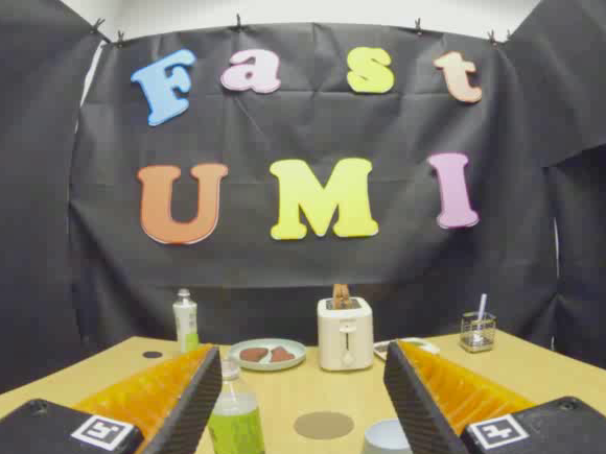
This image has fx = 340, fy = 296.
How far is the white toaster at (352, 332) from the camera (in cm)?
74.2
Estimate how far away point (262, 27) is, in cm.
119.5
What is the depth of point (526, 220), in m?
1.071
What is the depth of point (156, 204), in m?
1.010
